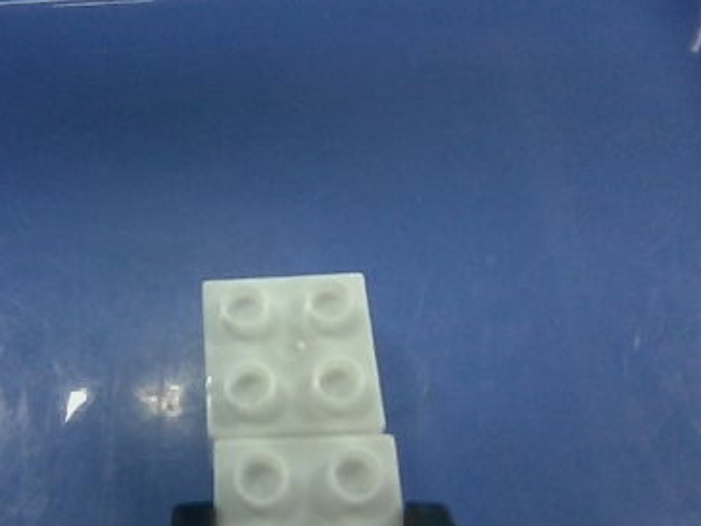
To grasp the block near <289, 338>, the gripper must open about 31 millimetres.
